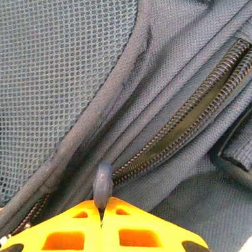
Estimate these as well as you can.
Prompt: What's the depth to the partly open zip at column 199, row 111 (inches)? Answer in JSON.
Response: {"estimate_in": 4.1}

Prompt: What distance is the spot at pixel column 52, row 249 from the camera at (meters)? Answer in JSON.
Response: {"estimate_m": 0.071}

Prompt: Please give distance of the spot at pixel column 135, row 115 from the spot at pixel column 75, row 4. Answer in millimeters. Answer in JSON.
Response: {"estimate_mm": 49}

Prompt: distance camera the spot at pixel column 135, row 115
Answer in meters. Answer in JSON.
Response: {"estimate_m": 0.100}

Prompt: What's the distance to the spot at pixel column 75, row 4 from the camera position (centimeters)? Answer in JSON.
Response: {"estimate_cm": 9.7}

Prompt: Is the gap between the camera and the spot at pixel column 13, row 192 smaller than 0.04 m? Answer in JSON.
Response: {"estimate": false}

